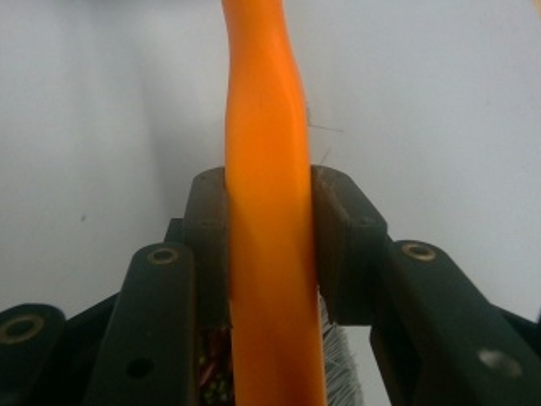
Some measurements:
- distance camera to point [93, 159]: 14.1 cm
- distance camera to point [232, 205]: 8.8 cm
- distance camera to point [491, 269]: 18.7 cm
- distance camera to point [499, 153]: 21.0 cm
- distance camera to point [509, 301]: 18.6 cm
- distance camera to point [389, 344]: 7.2 cm
